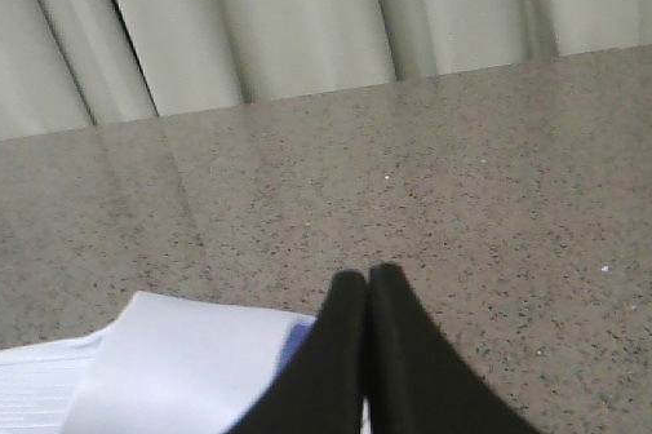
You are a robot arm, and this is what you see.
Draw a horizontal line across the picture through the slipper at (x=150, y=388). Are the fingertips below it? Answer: no
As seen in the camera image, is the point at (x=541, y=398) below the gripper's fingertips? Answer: yes
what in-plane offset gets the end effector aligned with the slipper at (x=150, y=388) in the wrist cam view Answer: 8.5 centimeters to the left; 10.8 centimeters down
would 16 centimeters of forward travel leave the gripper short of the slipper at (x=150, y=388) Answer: no
